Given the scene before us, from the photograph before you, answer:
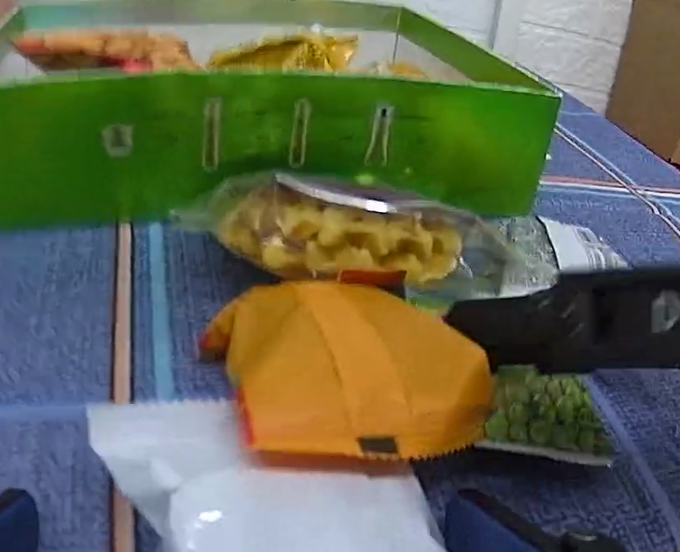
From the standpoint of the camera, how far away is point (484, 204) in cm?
31.0

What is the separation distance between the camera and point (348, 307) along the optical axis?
0.519 feet

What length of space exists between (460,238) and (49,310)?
146 mm

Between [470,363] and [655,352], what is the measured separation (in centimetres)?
5.1

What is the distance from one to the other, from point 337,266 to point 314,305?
4.0cm

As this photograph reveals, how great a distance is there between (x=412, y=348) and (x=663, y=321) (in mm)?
62

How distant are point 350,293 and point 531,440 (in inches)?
2.57

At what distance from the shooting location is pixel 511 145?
0.961 feet

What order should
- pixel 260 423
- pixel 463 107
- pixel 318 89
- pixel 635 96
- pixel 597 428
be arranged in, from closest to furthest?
pixel 260 423 < pixel 597 428 < pixel 318 89 < pixel 463 107 < pixel 635 96

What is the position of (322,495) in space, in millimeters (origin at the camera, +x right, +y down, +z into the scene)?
(-3, 46, 127)

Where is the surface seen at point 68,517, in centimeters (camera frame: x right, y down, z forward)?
(-6.9, 6.2, 14.2)

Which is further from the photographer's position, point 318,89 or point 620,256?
point 620,256

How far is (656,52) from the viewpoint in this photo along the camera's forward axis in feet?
2.362

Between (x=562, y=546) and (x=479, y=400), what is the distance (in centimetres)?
5.0

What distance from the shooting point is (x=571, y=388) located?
0.186 metres

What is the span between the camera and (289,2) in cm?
42.0

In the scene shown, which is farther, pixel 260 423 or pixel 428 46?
pixel 428 46

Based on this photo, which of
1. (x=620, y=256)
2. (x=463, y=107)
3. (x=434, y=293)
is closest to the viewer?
(x=434, y=293)

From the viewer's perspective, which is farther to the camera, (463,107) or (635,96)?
(635,96)

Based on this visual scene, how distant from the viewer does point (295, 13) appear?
1.393 feet

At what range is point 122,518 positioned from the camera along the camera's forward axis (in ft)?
0.477

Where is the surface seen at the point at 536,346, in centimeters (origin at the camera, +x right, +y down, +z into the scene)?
(4.3, 1.4, 13.2)

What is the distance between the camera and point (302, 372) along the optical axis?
0.457ft
